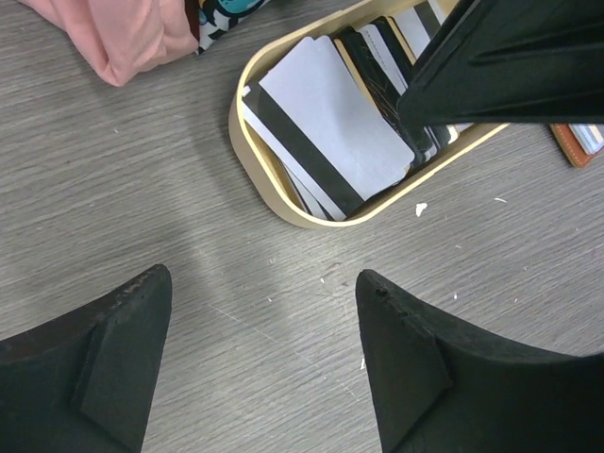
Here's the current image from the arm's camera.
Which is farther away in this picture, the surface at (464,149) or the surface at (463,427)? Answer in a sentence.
Comparing the surface at (464,149) with the surface at (463,427), the object at greater depth is the surface at (464,149).
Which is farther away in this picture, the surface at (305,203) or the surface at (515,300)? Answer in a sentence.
Comparing the surface at (305,203) with the surface at (515,300), the object at greater depth is the surface at (515,300).
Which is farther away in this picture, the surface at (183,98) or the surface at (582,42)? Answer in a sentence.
Comparing the surface at (183,98) with the surface at (582,42), the object at greater depth is the surface at (183,98).
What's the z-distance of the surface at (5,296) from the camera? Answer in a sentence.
The surface at (5,296) appears at a camera distance of 19.3 cm.
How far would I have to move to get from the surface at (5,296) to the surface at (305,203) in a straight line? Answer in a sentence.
Taking depth into account, the surface at (5,296) and the surface at (305,203) are 16.3 cm apart.
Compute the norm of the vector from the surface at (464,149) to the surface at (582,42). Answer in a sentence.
The direct distance between the surface at (464,149) and the surface at (582,42) works out to 11.0 cm.
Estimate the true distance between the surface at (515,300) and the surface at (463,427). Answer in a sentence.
The straight-line distance between the surface at (515,300) and the surface at (463,427) is 25.6 cm.
